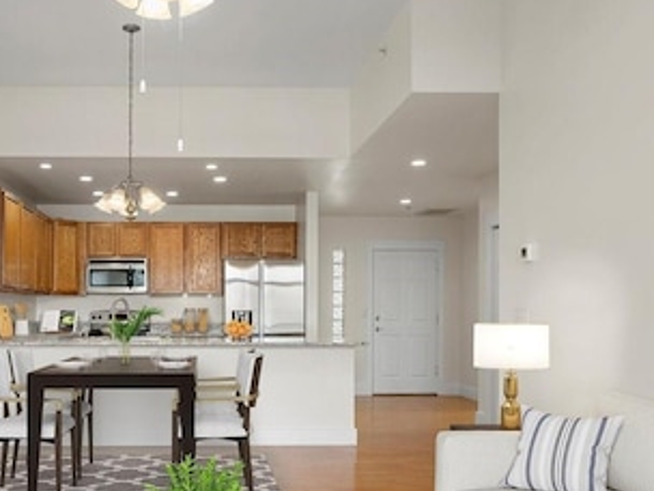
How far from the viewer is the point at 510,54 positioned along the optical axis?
15.4 ft

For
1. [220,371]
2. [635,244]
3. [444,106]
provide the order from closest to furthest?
[635,244] < [444,106] < [220,371]

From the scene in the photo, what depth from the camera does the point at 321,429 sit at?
6.37m

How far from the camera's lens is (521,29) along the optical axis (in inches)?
179

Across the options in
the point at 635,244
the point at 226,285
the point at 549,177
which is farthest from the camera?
the point at 226,285

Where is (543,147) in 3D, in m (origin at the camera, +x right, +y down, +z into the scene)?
(1.11, -0.50, 4.27)

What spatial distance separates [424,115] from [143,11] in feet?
8.99

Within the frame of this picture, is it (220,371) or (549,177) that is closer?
(549,177)

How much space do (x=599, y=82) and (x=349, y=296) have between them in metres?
6.78

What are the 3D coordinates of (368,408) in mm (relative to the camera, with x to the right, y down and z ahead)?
(472, 1913, 8859)

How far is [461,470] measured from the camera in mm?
3097

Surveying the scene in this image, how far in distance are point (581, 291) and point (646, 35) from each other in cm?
114

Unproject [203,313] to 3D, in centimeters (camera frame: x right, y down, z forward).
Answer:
(-148, 81, 883)

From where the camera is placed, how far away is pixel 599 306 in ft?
11.9

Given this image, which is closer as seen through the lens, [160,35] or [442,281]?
[160,35]

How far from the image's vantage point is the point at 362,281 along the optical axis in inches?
407

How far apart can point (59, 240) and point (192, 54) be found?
349 cm

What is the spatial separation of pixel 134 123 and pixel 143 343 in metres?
2.19

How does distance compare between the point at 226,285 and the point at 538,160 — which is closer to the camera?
the point at 538,160

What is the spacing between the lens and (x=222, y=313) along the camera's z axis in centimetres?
889

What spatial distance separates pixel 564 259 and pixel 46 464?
3698 millimetres

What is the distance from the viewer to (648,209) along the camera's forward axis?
3.30 meters

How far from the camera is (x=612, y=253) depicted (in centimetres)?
356
